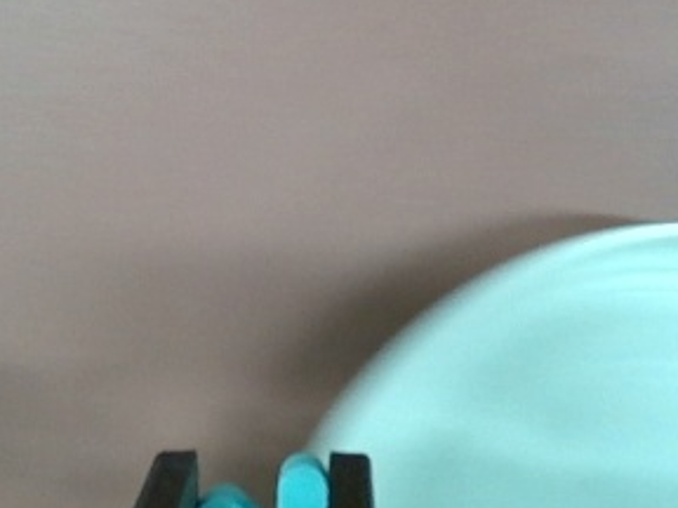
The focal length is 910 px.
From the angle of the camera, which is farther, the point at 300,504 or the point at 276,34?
the point at 276,34

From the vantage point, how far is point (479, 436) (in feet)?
0.782

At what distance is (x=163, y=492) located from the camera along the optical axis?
0.148m

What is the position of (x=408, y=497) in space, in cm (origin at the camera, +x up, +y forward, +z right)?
(-6.1, 23.6, 1.8)

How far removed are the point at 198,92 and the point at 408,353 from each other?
0.082 metres

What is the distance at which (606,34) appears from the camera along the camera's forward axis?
237 mm

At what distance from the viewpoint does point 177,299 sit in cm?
23.3

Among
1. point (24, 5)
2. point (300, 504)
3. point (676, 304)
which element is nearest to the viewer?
point (300, 504)

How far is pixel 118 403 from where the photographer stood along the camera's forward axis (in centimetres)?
23.5

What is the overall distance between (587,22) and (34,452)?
0.181 meters

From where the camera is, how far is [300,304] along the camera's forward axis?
0.237 meters

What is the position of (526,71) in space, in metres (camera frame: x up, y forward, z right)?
(0.048, 0.236, 0.049)

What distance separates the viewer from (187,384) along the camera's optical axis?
0.776ft

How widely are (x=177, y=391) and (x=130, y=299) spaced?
0.087ft

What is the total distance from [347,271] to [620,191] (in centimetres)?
7.6

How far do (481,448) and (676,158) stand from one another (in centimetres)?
9.3

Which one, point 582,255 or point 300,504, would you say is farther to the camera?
point 582,255

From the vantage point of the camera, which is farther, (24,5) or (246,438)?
(246,438)

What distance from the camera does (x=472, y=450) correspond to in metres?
0.239

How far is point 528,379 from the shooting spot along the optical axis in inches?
9.40

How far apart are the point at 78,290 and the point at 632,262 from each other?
0.139m

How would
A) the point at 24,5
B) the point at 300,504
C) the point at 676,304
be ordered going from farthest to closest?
the point at 676,304 > the point at 24,5 > the point at 300,504

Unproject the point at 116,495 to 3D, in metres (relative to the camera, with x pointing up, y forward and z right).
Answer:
(-0.062, 0.238, -0.057)
